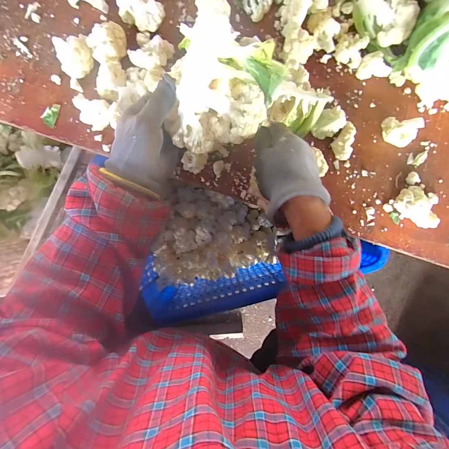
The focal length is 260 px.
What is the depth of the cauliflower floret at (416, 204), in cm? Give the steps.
Opposite edges: (392, 203), (437, 203)
Actual size ≈ 6.9 cm
Size in pixels = 437 − 392 = 45 px
Distance = focal length × actual size ÷ size in pixels = 260 × 6.9 ÷ 45 = 39.9 cm
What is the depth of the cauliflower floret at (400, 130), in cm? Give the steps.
Opposite edges: (380, 125), (424, 125)
Actual size ≈ 6.6 cm
Size in pixels = 424 − 380 = 44 px
Distance = focal length × actual size ÷ size in pixels = 260 × 6.6 ÷ 44 = 39.0 cm
